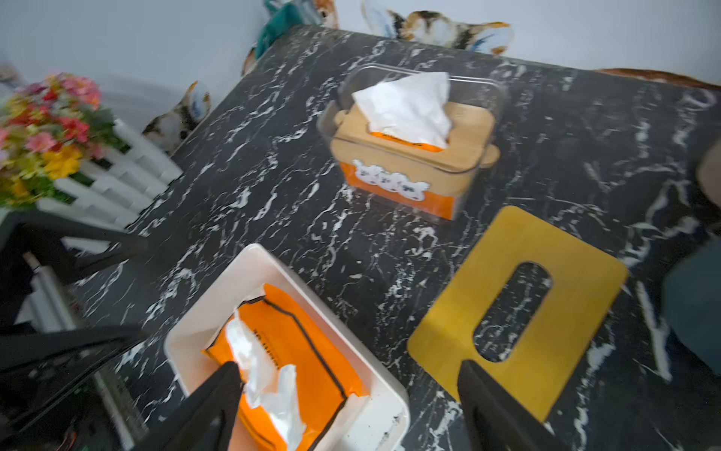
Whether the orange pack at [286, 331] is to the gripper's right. no
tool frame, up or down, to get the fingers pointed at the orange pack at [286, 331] down
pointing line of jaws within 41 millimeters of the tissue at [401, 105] no
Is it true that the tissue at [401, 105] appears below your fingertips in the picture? no
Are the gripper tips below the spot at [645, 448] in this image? no
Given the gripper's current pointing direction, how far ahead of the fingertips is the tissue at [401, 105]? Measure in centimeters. 22
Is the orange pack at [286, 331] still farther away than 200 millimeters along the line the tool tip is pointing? no
